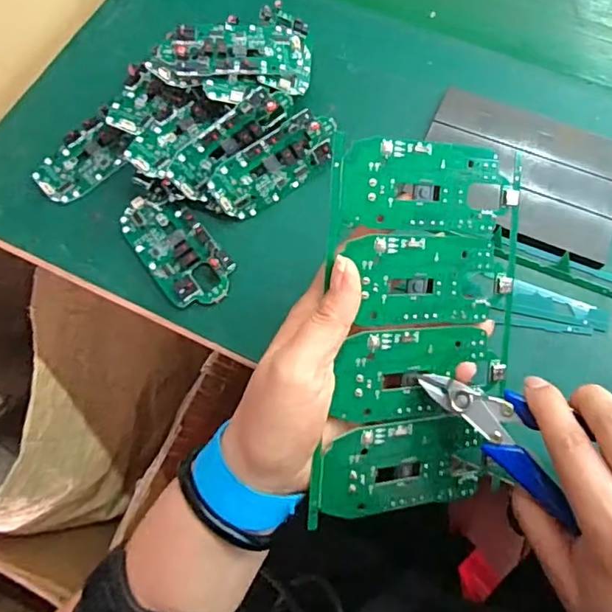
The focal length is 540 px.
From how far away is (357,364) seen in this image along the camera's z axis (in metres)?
0.28

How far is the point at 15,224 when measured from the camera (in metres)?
0.44

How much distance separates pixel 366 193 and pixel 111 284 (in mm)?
225

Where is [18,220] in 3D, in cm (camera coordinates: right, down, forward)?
(-20.5, -6.8, 43.6)

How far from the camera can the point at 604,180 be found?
354mm

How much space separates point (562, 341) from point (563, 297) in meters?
0.03

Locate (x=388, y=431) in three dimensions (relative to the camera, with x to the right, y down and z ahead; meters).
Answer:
(0.045, 0.061, 0.293)

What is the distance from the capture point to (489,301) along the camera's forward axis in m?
0.29

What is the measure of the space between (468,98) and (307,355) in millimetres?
258

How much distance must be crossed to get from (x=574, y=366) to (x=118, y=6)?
47.7 cm

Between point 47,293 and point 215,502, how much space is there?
1.209ft

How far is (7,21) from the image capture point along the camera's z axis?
0.48 metres

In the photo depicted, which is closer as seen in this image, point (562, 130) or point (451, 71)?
point (562, 130)

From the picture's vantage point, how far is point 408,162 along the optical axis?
0.26m

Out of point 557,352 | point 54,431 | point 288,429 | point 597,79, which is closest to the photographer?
point 288,429

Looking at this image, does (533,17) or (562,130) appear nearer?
(562,130)

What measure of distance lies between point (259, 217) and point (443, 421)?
7.70 inches

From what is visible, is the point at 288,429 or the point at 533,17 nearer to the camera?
the point at 288,429

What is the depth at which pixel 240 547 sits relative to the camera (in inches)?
11.64

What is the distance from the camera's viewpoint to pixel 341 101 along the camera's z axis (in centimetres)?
41.7

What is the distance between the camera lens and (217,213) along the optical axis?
407 mm

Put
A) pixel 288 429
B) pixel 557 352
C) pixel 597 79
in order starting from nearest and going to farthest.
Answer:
pixel 288 429 → pixel 557 352 → pixel 597 79

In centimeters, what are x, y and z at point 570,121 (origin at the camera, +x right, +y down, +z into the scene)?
(20.2, -14.0, 37.1)
